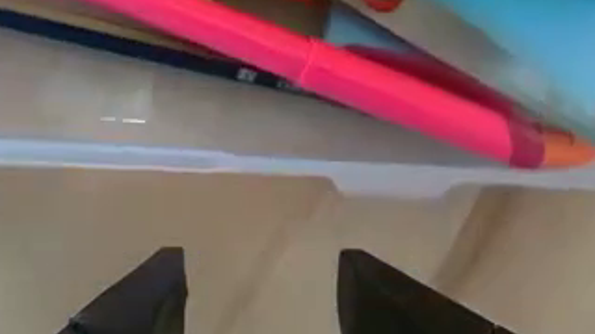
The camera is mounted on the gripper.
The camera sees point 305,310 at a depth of 15.2 cm.
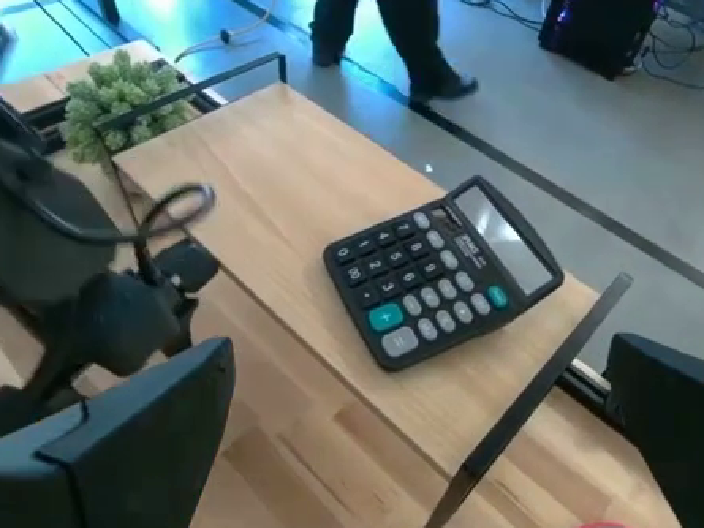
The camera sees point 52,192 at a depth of 27.5 cm.
